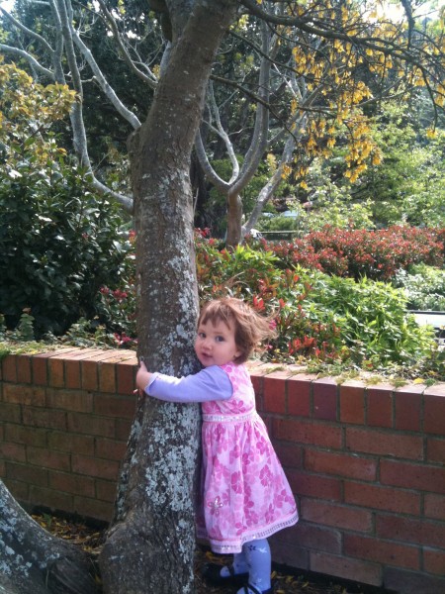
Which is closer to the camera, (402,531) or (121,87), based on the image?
(402,531)

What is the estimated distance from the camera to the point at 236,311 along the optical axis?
2.59 m

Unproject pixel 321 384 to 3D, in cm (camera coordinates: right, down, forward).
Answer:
(44, 39, 274)

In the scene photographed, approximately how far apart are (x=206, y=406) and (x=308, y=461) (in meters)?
0.58

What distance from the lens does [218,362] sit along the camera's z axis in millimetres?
2580

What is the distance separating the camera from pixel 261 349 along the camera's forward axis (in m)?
3.43

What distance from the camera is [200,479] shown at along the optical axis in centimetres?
263

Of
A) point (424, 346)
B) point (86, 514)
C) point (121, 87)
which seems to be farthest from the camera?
point (121, 87)

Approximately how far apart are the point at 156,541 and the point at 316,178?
65.1 ft

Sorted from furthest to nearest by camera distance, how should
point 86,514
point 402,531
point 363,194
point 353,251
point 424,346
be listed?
point 363,194 → point 353,251 → point 424,346 → point 86,514 → point 402,531

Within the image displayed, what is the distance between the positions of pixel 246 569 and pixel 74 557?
0.79 metres

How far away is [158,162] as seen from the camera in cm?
272

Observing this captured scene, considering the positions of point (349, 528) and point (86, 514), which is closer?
point (349, 528)

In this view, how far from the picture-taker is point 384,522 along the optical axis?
104 inches

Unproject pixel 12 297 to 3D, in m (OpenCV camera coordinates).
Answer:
(-1.63, 0.00, 4.77)

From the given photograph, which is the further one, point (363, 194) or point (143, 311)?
point (363, 194)

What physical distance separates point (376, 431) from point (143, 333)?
1079 millimetres

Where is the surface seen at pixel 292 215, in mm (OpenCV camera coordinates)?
(2591, -3032, 22844)

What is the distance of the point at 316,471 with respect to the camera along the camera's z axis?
2.79 meters

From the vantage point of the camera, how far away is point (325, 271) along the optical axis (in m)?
9.52

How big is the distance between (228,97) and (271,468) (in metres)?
16.1

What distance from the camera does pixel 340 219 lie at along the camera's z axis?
16.7 metres

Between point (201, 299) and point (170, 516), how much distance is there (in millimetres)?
2389
